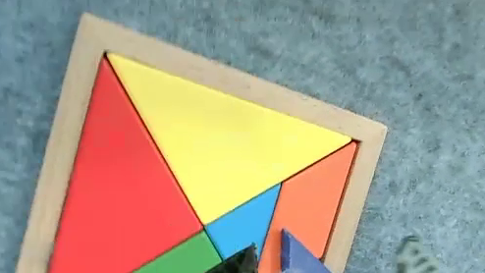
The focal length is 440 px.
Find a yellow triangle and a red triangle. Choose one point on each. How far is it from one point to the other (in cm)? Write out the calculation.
Yellow triangle: at (214, 136), depth ≈ 16.5 cm
Red triangle: at (116, 195), depth ≈ 15.9 cm
Offset in the image plane ≈ 4.1 cm
Depth offset = 16.5 - 15.9 = 0.6 cm
Distance = √(offset in the image plane² + depth offset²) = √(4.1² + 0.6²) = 4.1 cm
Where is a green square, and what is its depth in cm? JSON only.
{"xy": [169, 271], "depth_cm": 16.7}
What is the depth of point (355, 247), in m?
0.196
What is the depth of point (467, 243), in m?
0.210
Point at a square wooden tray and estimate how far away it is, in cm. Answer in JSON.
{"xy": [365, 169], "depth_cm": 18.4}
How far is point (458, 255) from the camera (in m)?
0.210
